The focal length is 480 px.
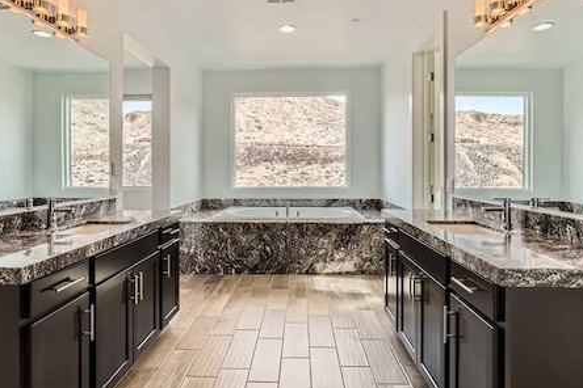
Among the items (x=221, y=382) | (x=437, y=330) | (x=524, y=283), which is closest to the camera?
(x=524, y=283)

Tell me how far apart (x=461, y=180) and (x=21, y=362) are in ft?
9.07

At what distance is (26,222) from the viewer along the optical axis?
2.44 m

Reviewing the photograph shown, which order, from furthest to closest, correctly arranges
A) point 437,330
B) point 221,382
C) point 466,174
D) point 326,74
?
1. point 326,74
2. point 466,174
3. point 221,382
4. point 437,330

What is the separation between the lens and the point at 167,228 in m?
3.21

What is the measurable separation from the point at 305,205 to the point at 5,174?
14.4 ft

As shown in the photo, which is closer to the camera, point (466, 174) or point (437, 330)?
point (437, 330)

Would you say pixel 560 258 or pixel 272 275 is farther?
pixel 272 275

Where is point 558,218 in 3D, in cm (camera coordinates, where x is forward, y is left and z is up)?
(217, -120, -11)

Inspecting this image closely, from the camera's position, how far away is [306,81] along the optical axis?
6.35 m

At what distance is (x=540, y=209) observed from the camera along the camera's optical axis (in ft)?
7.75

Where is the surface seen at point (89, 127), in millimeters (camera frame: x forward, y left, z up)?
(3059, 1306, 431)

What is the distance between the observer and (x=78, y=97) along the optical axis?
2.91m

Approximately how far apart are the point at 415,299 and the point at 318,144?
160 inches

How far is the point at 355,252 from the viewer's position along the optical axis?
16.7 feet

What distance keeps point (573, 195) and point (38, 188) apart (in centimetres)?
264

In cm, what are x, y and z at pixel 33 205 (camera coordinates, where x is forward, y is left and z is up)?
(250, 136, -6)

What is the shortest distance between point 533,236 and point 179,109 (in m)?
3.98

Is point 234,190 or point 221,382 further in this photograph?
point 234,190

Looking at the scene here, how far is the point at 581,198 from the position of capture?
2048 millimetres

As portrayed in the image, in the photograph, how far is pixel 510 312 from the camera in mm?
1515

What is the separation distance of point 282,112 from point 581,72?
181 inches

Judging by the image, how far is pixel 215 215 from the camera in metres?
5.50
